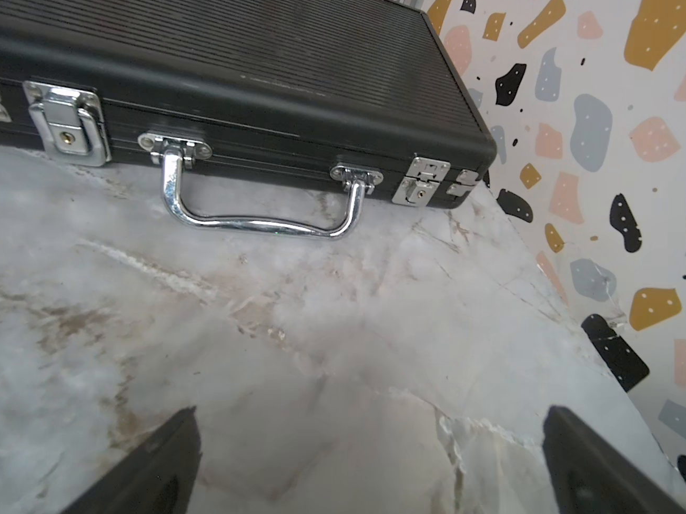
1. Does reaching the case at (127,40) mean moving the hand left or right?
Left.
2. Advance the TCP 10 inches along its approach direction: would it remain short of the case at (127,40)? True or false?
False.
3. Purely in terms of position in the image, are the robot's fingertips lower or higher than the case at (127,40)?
Lower.
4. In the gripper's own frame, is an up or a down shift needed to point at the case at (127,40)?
Up.
